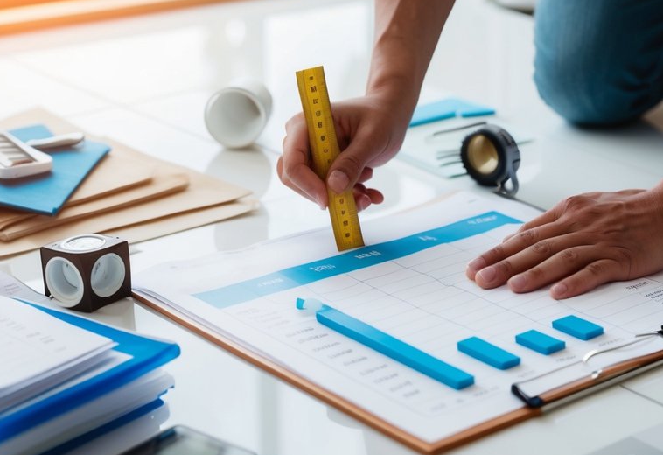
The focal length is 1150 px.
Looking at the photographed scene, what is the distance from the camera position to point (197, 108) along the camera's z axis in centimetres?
201

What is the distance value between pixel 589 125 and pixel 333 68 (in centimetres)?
56

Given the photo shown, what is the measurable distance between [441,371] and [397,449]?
0.33ft

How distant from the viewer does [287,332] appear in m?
1.16

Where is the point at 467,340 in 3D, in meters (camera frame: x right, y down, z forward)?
(0.13, 0.11, 1.11)

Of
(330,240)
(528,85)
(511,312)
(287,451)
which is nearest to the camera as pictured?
(287,451)

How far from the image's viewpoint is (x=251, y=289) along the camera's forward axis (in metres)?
1.26

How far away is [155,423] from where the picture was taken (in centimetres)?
104

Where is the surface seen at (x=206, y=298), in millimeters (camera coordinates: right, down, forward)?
(-133, 76, 1245)

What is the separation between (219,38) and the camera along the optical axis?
8.30 ft

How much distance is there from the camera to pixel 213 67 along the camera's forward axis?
2.29 m

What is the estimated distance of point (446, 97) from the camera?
206cm

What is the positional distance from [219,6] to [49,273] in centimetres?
170

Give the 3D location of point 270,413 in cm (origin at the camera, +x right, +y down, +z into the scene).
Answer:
(-5, 17, 105)

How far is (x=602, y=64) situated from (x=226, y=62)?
2.64ft

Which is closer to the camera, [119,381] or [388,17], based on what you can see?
[119,381]

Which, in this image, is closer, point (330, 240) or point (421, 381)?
point (421, 381)

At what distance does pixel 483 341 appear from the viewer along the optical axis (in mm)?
1112

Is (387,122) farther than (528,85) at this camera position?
No

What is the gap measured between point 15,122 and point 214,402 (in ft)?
2.85

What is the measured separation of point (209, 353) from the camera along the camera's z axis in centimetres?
116

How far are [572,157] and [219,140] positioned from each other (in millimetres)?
556

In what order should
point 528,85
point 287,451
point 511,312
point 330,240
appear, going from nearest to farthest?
point 287,451
point 511,312
point 330,240
point 528,85
